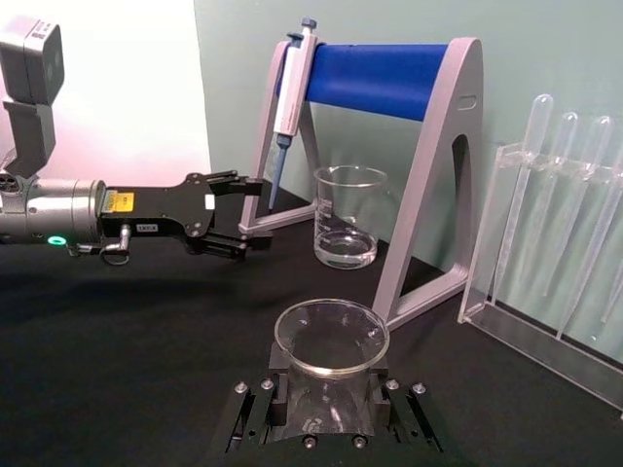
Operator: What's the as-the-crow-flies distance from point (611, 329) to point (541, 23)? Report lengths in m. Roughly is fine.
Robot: approximately 0.29 meters
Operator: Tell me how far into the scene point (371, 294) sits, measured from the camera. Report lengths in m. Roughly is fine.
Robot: approximately 0.45 meters
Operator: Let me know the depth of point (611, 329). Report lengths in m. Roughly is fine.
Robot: approximately 0.35 meters
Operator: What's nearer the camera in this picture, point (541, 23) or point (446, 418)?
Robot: point (446, 418)
